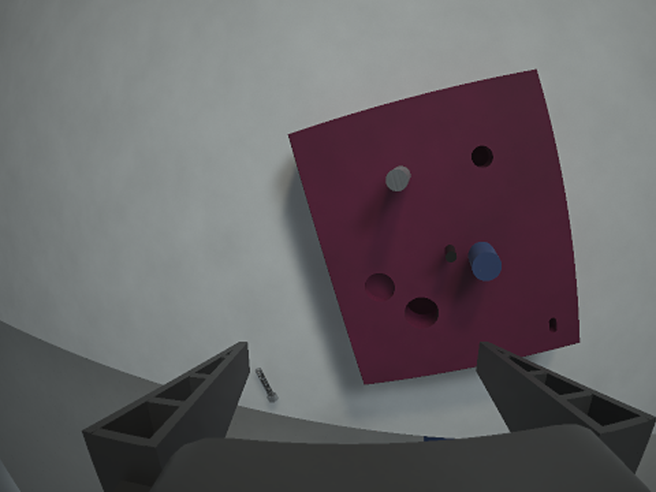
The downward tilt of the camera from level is 69 deg.
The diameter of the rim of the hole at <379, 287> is 1.9 centimetres.
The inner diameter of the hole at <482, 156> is 1.3 centimetres.
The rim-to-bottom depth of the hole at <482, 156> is 1.7 centimetres.
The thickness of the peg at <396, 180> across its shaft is 1.1 centimetres.
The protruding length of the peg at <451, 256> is 1.5 centimetres.
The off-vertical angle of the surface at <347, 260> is 90 deg.
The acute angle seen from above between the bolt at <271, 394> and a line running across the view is 68 deg.
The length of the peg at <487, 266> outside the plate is 2.3 centimetres.
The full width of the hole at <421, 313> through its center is 2.2 centimetres.
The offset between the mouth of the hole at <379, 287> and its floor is 0.6 centimetres.
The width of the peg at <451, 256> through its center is 0.6 centimetres.
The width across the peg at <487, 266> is 1.7 centimetres.
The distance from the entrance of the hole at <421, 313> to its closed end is 2.2 centimetres.
